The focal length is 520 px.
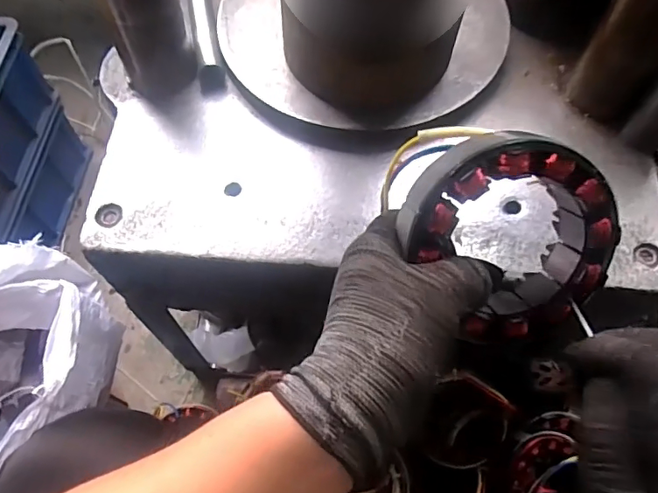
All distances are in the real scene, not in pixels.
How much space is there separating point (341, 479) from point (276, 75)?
338 mm

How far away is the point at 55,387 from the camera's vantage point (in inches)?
18.55

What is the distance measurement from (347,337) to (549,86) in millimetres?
350

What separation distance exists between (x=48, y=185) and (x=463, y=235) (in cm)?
69.9

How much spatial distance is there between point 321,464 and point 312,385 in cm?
3.7

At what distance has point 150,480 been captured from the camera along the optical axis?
0.243 meters

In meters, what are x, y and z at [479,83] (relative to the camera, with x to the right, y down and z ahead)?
(0.128, -0.139, 0.450)

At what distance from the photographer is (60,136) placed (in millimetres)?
843

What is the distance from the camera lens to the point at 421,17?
40.2 centimetres

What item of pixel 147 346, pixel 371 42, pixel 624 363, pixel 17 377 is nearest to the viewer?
pixel 624 363

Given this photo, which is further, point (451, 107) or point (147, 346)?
point (147, 346)

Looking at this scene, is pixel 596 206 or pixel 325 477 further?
pixel 596 206

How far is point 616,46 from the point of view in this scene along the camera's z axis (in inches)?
16.11

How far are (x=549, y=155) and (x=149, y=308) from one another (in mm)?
465

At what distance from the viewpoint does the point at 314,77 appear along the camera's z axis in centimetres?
43.2

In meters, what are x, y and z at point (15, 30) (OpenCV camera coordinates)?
(-0.450, -0.311, 0.726)

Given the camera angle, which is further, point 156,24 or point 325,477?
point 156,24

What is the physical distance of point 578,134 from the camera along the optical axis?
455 millimetres

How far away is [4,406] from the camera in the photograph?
547mm

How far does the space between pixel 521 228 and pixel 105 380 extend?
1.521ft

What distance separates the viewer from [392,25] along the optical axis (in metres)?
0.386

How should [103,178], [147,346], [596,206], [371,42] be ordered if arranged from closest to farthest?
1. [596,206]
2. [371,42]
3. [103,178]
4. [147,346]

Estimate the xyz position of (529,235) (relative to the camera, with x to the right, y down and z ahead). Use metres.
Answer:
(0.154, -0.008, 0.410)
